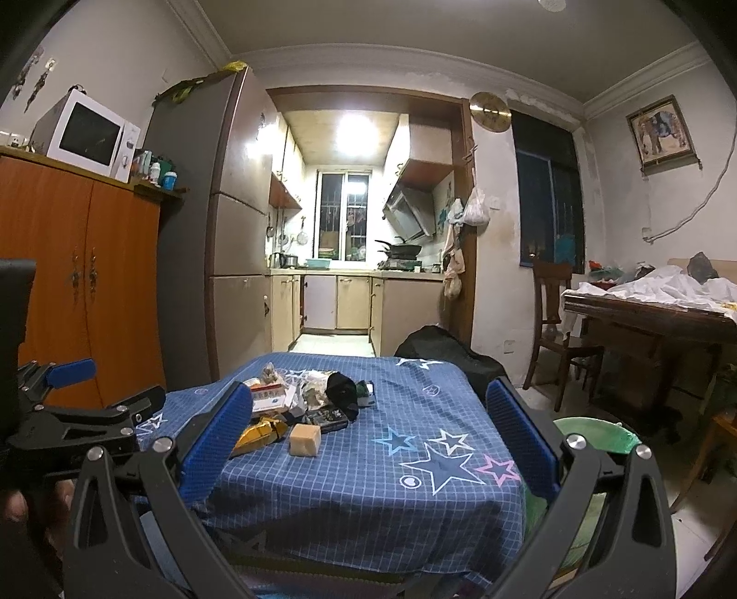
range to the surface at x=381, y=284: 2.053 m.
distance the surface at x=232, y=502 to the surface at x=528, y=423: 0.375 m.
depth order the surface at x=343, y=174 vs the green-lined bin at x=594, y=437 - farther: The surface at x=343, y=174.
